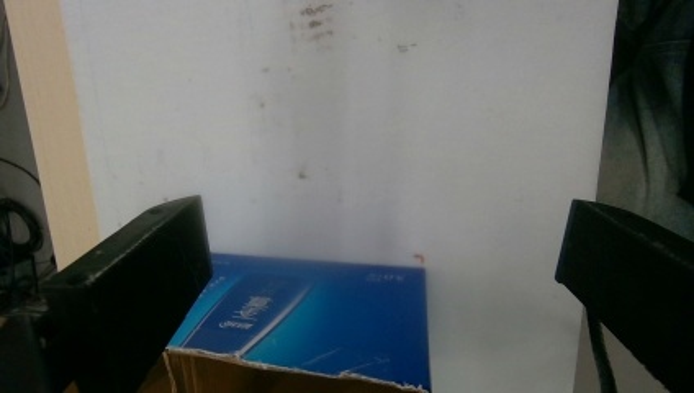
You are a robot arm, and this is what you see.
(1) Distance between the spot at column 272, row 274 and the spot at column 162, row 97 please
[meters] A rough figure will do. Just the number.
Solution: 0.21
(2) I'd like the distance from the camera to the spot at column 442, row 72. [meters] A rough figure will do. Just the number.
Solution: 0.30
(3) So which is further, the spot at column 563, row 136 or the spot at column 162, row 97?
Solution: spot at column 162, row 97
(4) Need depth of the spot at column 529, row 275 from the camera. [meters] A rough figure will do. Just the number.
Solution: 0.32
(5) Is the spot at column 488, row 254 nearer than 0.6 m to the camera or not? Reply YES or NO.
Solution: YES.
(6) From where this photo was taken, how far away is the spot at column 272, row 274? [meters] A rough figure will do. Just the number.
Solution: 0.32
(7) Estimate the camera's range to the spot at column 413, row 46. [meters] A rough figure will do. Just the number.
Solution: 0.30
